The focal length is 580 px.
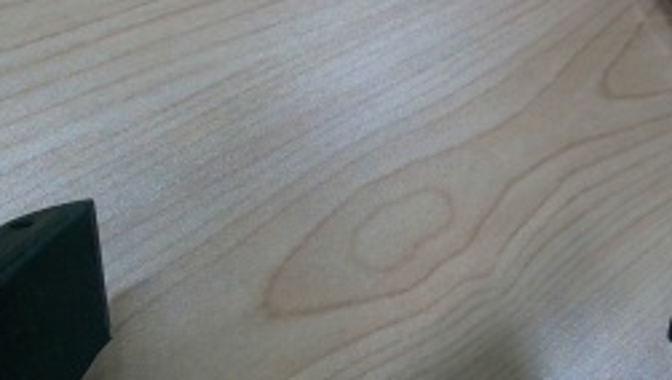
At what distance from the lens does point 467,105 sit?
0.13 m

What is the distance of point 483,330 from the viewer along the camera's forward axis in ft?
0.37

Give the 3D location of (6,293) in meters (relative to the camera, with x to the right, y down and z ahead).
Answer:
(-0.036, 0.011, 0.063)

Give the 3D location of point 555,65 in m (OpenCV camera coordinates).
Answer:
(0.053, -0.030, 0.142)

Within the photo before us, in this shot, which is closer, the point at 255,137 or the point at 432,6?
the point at 255,137

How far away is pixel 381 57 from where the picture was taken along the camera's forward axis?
0.437 ft

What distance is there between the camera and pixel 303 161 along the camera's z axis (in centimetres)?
11.9

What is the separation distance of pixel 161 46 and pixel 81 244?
59 mm

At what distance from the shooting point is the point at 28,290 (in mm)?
67

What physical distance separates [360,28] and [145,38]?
0.05 meters

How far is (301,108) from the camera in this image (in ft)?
0.41

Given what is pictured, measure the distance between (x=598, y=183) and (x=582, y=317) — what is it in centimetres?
3.2

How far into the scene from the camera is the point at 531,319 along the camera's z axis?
0.11 m

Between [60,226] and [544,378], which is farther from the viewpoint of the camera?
[544,378]

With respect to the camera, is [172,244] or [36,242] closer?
[36,242]

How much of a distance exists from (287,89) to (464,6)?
52mm

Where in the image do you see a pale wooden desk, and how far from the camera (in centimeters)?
(167,86), 12.0 centimeters

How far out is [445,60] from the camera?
0.14 metres
